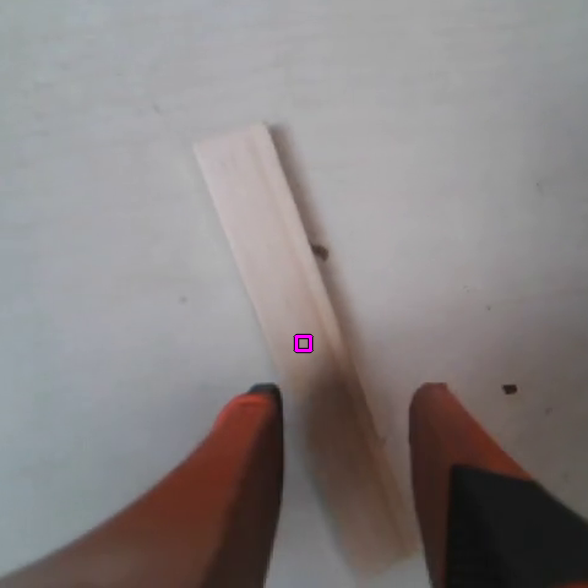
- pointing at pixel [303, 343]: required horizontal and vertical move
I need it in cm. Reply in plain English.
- 1.2 cm to the left and 0.1 cm up should do it.
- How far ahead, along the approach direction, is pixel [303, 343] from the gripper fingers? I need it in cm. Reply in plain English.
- 3.3 cm more.
